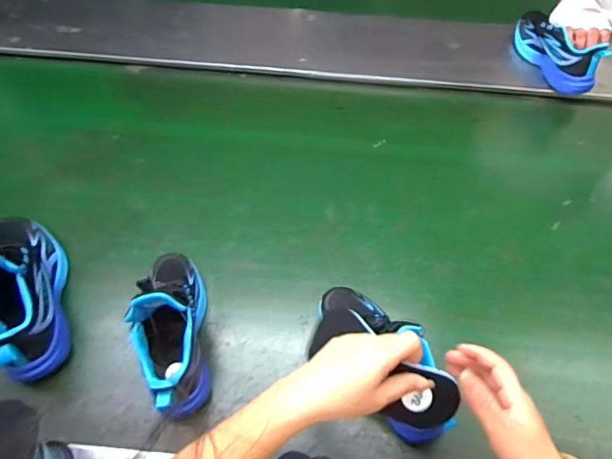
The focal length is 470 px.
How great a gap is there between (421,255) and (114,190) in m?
0.567

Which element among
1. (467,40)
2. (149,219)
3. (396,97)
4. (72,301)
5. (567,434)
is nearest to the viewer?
(567,434)

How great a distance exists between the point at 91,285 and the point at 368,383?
56.8 centimetres

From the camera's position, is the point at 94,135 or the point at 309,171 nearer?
the point at 309,171

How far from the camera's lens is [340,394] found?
37.3 centimetres

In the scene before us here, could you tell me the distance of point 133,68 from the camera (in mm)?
1098

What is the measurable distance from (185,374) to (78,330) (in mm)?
233

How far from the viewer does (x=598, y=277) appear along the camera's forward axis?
0.765m

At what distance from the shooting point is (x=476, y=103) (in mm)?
935

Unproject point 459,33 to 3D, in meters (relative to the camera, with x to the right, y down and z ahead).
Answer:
(0.364, -0.463, 1.109)

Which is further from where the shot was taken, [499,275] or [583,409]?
[499,275]

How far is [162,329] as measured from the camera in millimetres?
679

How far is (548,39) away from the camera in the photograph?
98.9 cm

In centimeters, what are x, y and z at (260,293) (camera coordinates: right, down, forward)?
(-7.3, 10.3, 76.9)

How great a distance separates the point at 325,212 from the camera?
2.795 feet

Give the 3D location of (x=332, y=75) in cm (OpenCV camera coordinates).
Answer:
(6.0, -34.2, 106.0)

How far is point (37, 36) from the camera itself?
126.0 centimetres

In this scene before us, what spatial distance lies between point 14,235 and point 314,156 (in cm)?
51.6

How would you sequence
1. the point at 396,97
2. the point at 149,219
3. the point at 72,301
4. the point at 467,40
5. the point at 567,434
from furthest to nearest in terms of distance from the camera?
the point at 467,40 > the point at 396,97 > the point at 149,219 > the point at 72,301 > the point at 567,434

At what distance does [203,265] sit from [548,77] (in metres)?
0.817

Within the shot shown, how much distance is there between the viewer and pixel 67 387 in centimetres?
68.9

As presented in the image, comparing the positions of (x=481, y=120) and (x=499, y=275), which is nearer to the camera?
(x=499, y=275)

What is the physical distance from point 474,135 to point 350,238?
13.36 inches
